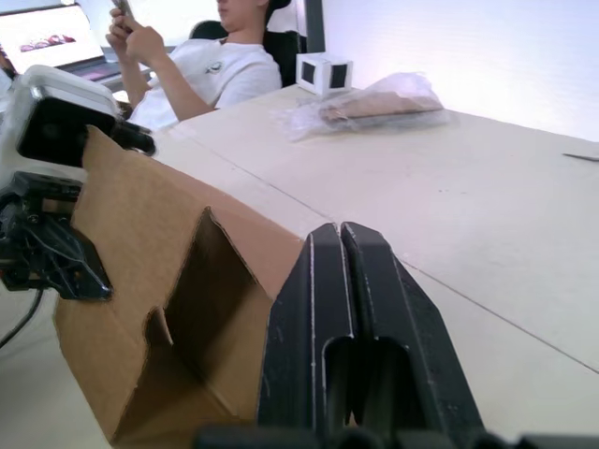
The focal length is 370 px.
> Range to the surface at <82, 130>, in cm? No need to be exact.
Roughly 19 centimetres from the viewpoint.
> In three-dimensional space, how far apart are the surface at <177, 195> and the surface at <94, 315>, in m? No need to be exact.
The distance is about 0.07 metres.
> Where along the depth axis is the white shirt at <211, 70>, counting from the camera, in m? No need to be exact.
1.06 metres, roughly.
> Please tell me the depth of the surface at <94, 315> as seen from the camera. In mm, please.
The camera is 155 millimetres from the surface at <94, 315>.
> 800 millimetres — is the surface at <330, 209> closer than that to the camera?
Yes.
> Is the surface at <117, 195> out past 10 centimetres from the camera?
Yes.
